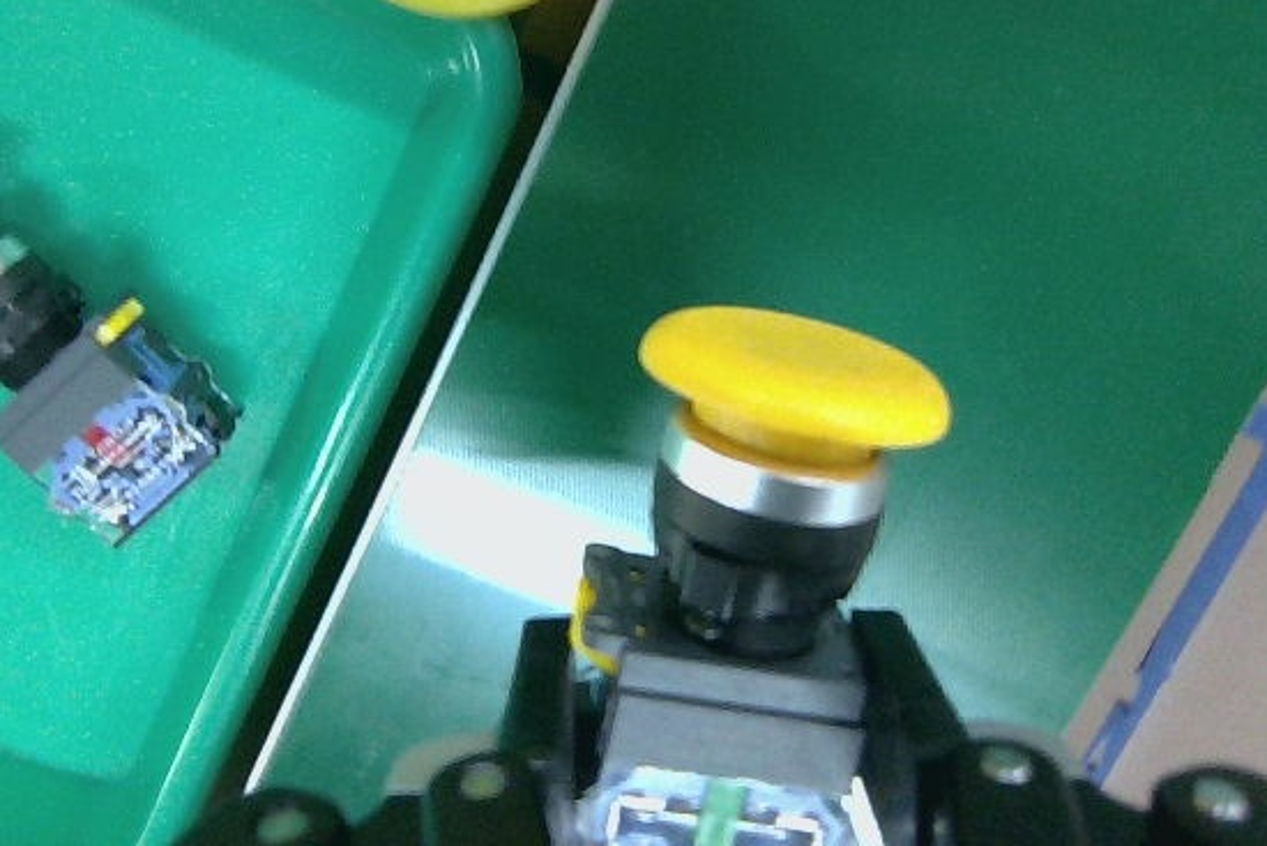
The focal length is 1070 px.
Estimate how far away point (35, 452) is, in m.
0.234
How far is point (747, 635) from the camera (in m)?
0.132
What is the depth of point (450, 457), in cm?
20.1
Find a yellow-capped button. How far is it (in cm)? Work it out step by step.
Pixel: (802, 390)
Edge pixels: (642, 351), (948, 428)
Span in the image = sqrt((948 - 642)^2 + (428 - 351)^2) = 316 px
True span: about 4.1 cm
Depth = focal length * true span / span in the image = 1070 * 4.1 / 316 = 13.9 cm
